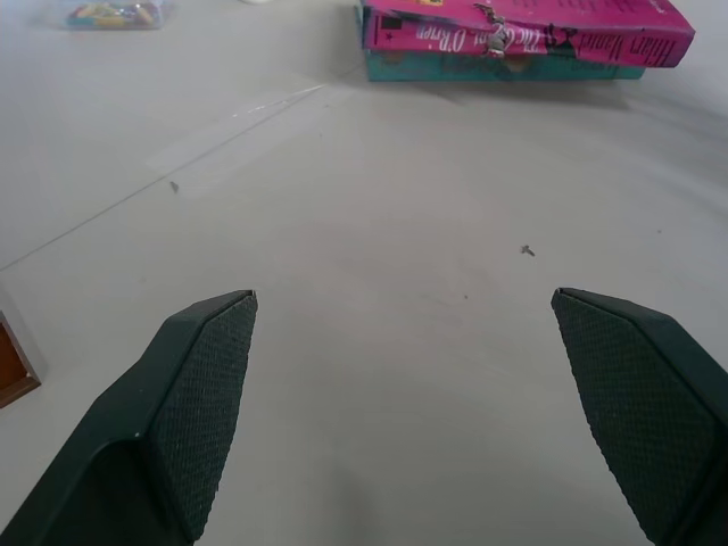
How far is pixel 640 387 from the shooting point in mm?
71

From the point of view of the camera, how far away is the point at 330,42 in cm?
38.5

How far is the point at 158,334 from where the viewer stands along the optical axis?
2.88 inches

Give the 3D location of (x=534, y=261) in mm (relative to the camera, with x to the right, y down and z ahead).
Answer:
(85, -7, 223)

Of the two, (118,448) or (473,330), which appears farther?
(473,330)

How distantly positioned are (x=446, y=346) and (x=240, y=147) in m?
0.188

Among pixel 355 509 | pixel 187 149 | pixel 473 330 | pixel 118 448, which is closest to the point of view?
pixel 118 448

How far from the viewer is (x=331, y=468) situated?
139 mm

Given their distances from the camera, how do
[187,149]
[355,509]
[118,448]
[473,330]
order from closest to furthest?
[118,448] < [355,509] < [473,330] < [187,149]

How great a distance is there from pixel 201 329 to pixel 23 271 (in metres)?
0.199

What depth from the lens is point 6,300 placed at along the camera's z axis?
0.669 feet

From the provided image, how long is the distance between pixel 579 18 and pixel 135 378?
1.227 ft

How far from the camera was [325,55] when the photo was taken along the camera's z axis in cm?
37.0

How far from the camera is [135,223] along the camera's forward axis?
0.239m

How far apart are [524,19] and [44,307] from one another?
1.127 feet

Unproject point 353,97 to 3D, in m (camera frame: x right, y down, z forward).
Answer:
(-0.008, -0.132, 0.329)

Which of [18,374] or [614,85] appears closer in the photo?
[18,374]

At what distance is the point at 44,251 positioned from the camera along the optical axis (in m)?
0.224

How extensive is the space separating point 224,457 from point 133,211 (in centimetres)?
20.6

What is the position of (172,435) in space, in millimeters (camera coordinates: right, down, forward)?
(-26, 22, 61)

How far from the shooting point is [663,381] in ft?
0.217

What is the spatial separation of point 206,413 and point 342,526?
8.0 cm

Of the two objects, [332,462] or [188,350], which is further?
[332,462]
